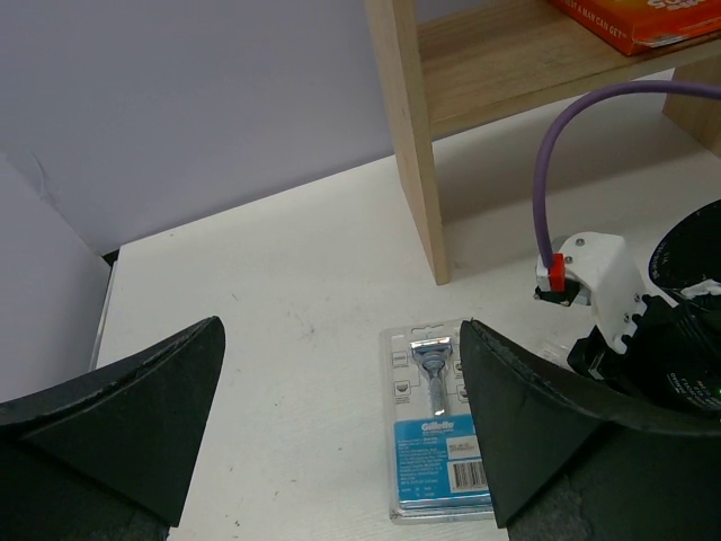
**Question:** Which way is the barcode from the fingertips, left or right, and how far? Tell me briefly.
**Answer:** Around 9.5 centimeters to the right.

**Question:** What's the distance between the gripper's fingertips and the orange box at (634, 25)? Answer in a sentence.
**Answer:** I'd put it at 36.4 centimeters.

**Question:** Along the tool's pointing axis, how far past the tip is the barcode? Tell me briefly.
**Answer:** Still 2.3 centimeters.

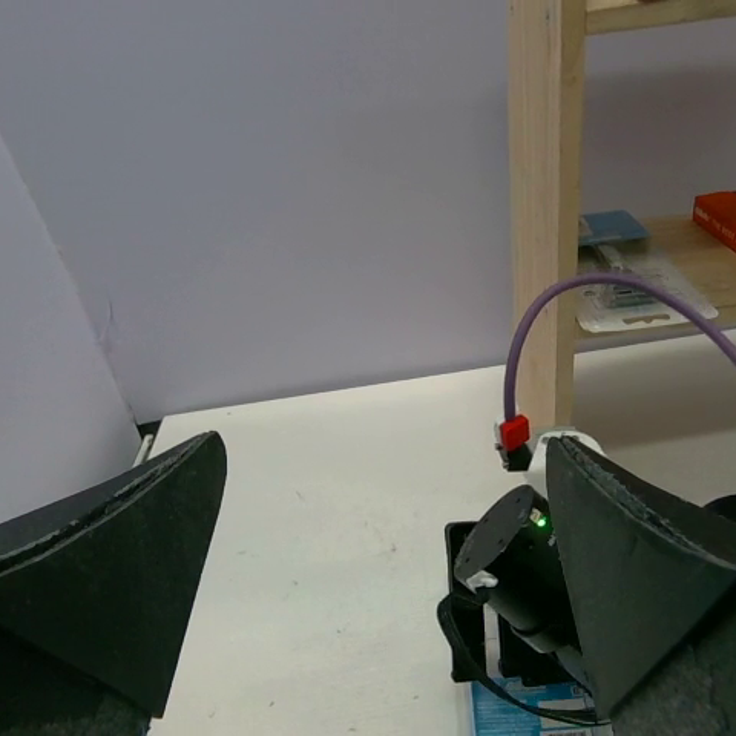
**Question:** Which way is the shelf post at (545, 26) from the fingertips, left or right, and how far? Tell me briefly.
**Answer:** Around 9.0 centimeters to the right.

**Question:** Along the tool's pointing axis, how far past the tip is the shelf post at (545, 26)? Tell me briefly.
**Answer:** Still 34.4 centimeters.

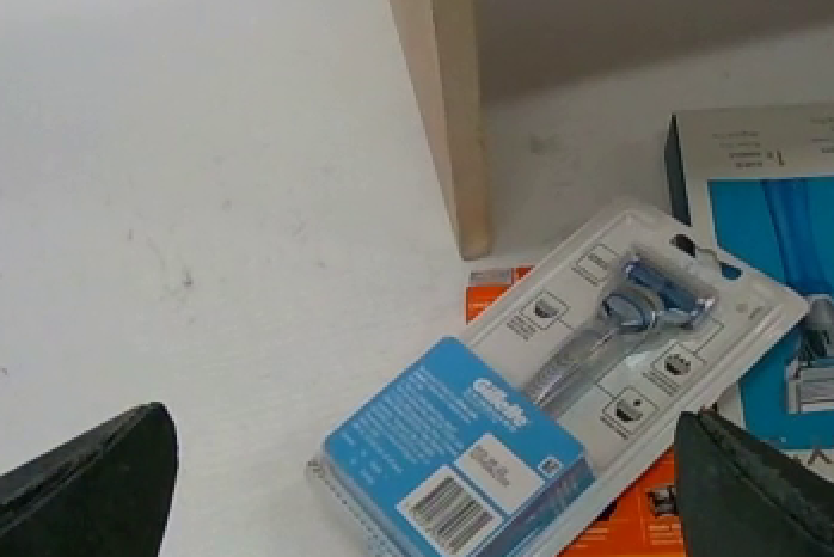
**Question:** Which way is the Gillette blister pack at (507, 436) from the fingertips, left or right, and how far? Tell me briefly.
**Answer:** Around 2.2 centimeters to the right.

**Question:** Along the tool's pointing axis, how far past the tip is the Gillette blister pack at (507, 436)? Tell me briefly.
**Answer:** Still 10.7 centimeters.

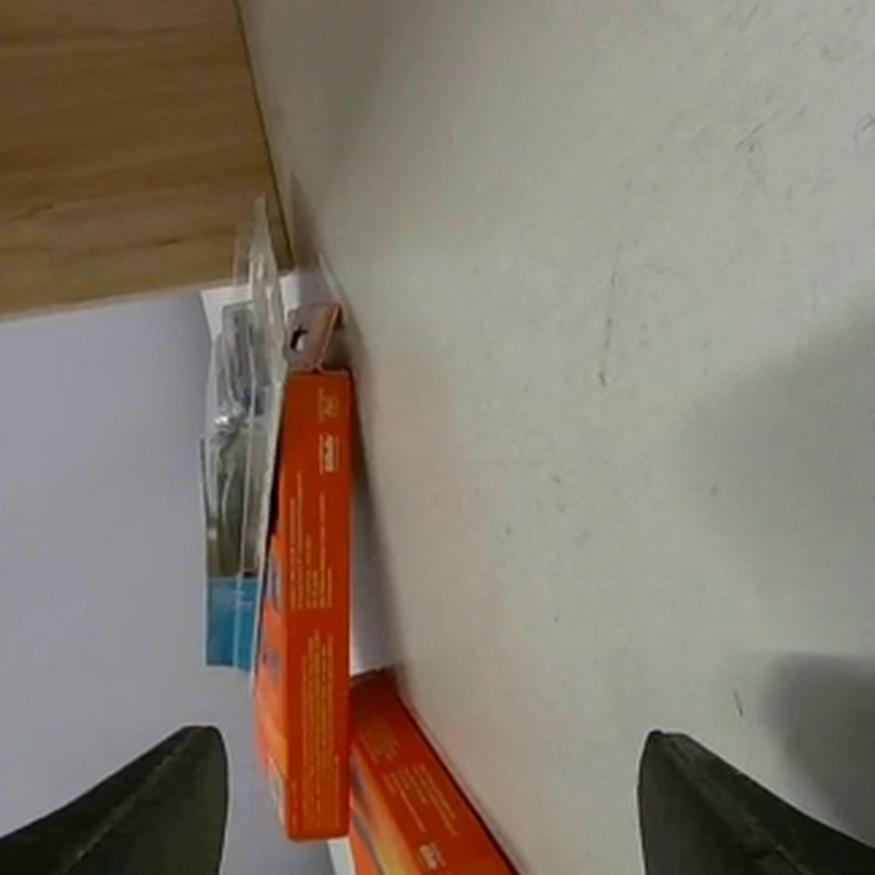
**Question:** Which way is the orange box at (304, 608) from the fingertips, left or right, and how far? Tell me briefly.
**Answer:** Around 4.3 centimeters to the left.

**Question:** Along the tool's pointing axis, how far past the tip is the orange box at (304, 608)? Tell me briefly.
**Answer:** Still 16.3 centimeters.

